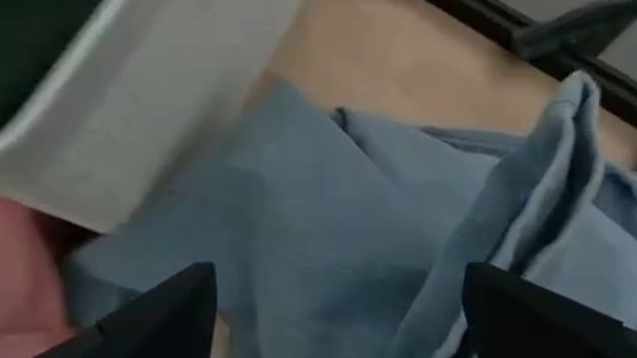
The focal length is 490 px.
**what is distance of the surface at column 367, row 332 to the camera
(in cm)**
20.7 cm

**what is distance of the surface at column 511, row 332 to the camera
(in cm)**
8.7 cm

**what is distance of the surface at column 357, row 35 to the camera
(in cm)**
39.4 cm

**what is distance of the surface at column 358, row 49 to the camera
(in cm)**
39.0 cm

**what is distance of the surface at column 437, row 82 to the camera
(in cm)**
38.7 cm

